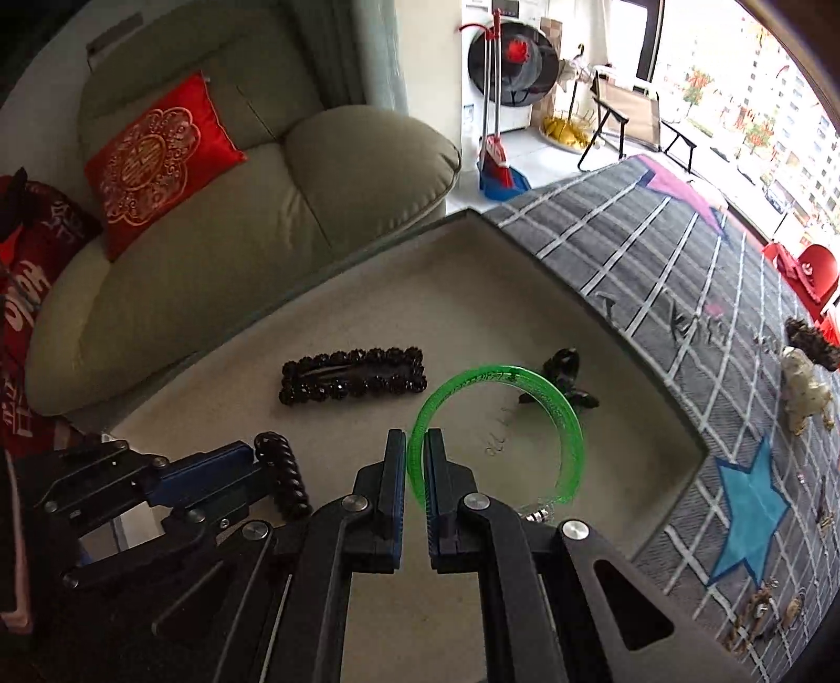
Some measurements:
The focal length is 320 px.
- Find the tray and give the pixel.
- x=604, y=463
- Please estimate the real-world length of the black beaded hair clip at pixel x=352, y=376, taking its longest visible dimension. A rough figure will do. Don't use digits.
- Eight centimetres
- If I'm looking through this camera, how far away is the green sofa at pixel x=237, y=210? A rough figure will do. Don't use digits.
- Forty-one centimetres
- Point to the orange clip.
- Not in frame
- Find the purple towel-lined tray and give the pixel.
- Not in the image
